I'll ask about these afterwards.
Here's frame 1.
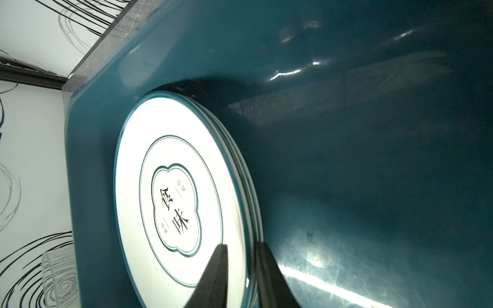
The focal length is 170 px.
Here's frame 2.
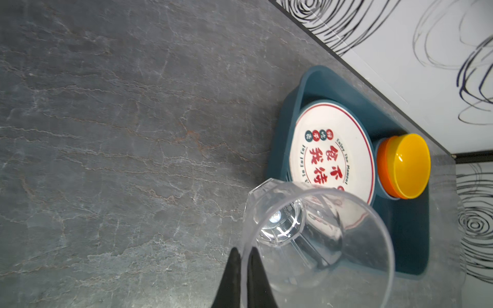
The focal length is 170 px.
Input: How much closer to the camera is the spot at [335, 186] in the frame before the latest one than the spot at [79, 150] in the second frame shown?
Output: 8.0 cm
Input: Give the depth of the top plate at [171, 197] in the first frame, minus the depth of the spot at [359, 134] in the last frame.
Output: -15.4 cm
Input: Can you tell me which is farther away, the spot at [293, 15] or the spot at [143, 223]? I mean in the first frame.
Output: The spot at [143, 223]
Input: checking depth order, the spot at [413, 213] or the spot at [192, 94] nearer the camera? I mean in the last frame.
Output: The spot at [192, 94]
